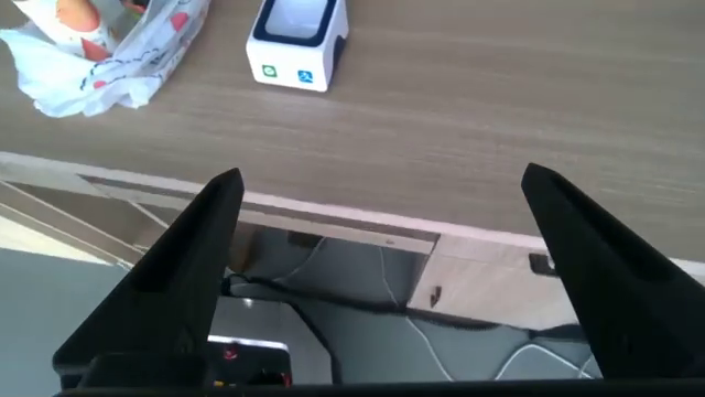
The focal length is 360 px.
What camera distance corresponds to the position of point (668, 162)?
0.378m

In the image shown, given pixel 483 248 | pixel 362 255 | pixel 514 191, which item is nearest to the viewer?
pixel 514 191

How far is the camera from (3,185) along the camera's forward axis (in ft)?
2.301

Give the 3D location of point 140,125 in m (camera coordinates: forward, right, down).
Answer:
(0.438, -0.260, -0.087)

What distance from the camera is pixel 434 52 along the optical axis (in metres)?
0.465

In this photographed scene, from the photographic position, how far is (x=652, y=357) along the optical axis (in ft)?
0.229

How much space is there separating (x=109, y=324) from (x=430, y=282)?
0.661 meters

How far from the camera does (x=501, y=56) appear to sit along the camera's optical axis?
455mm

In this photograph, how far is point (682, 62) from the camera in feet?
1.427

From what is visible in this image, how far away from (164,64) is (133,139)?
3.87 inches

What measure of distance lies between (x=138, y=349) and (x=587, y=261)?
101 millimetres

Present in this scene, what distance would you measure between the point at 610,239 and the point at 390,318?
0.983 meters

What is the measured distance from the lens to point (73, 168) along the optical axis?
0.428m

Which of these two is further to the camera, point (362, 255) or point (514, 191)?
point (362, 255)

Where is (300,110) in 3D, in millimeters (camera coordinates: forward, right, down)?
(433, -63, -102)

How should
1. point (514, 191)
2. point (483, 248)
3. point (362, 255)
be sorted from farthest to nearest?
point (362, 255)
point (483, 248)
point (514, 191)

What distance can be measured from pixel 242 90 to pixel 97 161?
7.41 inches

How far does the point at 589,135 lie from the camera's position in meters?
0.397

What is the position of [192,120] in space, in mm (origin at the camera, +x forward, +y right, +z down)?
(436, -195, -92)

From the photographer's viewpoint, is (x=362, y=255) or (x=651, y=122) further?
(x=362, y=255)

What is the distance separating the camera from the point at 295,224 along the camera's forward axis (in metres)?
0.503

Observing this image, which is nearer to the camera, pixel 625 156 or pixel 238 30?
pixel 625 156

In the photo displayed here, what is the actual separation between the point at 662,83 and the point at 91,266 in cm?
143.5
